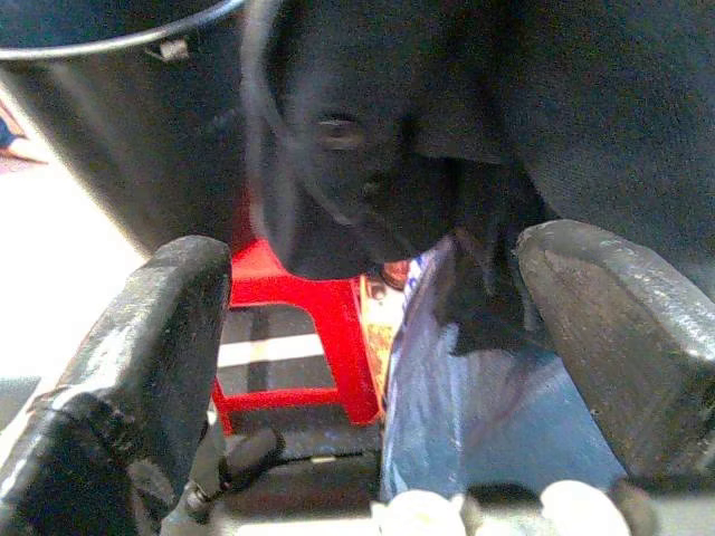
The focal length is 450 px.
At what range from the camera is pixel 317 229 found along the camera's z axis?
0.620 feet

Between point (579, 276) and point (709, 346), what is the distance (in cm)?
2.4

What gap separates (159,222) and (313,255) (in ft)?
1.032

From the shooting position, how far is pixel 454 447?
1.103ft

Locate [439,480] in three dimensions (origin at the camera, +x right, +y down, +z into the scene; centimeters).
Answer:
(6.3, 17.0, 34.7)

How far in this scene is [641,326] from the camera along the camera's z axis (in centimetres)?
6.4

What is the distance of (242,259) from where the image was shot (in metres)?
0.523

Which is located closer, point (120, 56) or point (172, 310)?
point (172, 310)

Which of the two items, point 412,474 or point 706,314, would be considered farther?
point 412,474

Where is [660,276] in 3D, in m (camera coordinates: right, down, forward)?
(0.045, 0.002, 0.067)

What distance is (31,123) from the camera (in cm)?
36.5

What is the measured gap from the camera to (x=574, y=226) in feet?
0.286

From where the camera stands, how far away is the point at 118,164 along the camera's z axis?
395mm

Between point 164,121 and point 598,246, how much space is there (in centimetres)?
37.1

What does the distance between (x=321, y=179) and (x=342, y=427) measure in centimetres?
74.1

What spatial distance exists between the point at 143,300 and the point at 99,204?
0.452 m

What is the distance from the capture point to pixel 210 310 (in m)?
0.081

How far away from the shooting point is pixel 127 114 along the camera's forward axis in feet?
1.157

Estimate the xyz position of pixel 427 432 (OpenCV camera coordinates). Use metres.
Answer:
(0.060, 0.147, 0.386)

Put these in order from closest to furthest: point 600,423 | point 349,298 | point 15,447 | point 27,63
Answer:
point 15,447
point 600,423
point 27,63
point 349,298

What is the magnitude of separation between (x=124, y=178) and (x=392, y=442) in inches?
14.21

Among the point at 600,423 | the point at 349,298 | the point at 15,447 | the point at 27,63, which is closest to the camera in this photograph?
the point at 15,447

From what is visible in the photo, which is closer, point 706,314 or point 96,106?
point 706,314
